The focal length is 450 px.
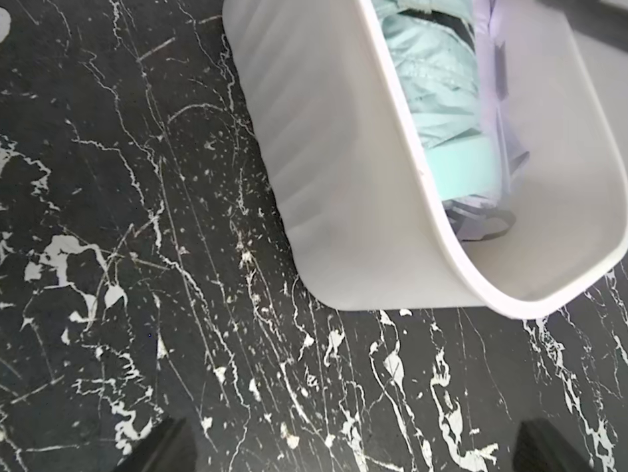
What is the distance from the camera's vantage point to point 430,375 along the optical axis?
0.306 meters

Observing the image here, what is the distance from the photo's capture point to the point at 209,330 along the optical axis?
0.241 meters

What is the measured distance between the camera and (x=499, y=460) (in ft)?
1.051

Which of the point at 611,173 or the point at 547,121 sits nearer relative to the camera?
the point at 611,173

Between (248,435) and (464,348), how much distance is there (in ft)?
0.551

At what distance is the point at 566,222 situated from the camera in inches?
9.47

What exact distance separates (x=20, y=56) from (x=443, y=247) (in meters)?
0.216

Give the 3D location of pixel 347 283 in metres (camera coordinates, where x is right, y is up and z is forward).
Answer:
(0.018, -0.022, 0.231)

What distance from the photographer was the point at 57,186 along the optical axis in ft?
0.723

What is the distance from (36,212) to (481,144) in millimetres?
201

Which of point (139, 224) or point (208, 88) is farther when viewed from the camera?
point (208, 88)

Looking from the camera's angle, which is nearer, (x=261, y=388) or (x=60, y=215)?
(x=60, y=215)

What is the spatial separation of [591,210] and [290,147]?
0.166 metres

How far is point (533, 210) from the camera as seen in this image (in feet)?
0.852

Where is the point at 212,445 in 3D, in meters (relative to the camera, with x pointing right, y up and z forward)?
(-0.047, -0.093, 0.232)

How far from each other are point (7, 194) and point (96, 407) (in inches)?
3.78

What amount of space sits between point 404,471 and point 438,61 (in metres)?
0.226

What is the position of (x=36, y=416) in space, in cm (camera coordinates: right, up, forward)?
(-11.1, -6.7, 20.2)

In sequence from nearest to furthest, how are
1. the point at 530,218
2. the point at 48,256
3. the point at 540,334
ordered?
the point at 48,256
the point at 530,218
the point at 540,334

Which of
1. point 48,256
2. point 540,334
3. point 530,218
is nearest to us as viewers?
point 48,256

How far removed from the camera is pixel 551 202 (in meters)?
0.249

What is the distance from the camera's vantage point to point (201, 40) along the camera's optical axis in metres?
0.271

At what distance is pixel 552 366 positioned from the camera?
0.372 m
